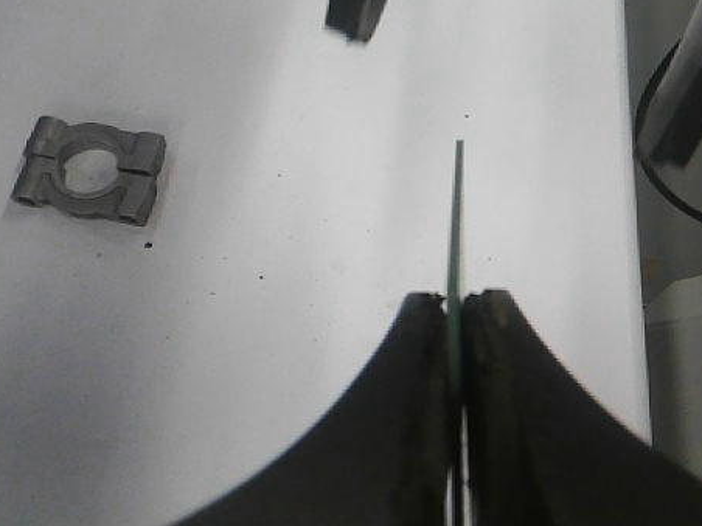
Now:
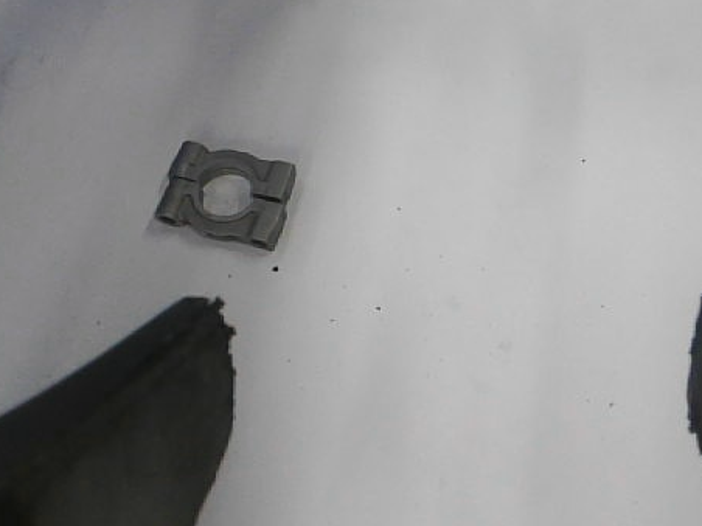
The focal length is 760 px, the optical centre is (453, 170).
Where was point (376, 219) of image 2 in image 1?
[255, 187]
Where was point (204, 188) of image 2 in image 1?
[65, 165]
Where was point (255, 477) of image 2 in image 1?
[136, 459]
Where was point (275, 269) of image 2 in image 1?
[148, 245]
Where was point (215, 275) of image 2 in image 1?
[82, 256]
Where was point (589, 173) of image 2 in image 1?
[472, 127]
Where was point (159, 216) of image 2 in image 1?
[16, 197]
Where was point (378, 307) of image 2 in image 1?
[260, 277]
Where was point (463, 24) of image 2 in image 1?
out of view
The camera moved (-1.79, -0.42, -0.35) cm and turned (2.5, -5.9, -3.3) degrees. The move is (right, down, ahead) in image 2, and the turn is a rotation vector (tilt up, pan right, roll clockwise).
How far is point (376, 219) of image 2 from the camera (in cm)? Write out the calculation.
In image 1: (255, 187)
Lens distortion: small
Corrected for the turn = (255, 187) rotated by (-2.5, 5.9, 3.3) degrees = (335, 211)
Disparity in x = 335 - 376 = -41 px
Pixels from centre = 335 - 453 = -118 px
Depth = (focal length * move right - pixels from centre * move ahead) / disparity = (760 * (-1.79) - (-118) * (-0.35)) / (-41) = (-1360.4 - 41.3) / (-41) = -1401.7 / (-41) = 34.2 cm
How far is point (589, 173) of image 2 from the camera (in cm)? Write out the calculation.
In image 1: (472, 127)
Lens distortion: small
Corrected for the turn = (472, 127) rotated by (-2.5, 5.9, 3.3) degrees = (552, 163)
Disparity in x = 552 - 589 = -37 px
Pixels from centre = 552 - 453 = 99 px
Depth = (focal length * move right - pixels from centre * move ahead) / disparity = (760 * (-1.79) - 99 * (-0.35)) / (-37) = (-1360.4 - (-34.65)) / (-37) = -1325.75 / (-37) = 35.8 cm
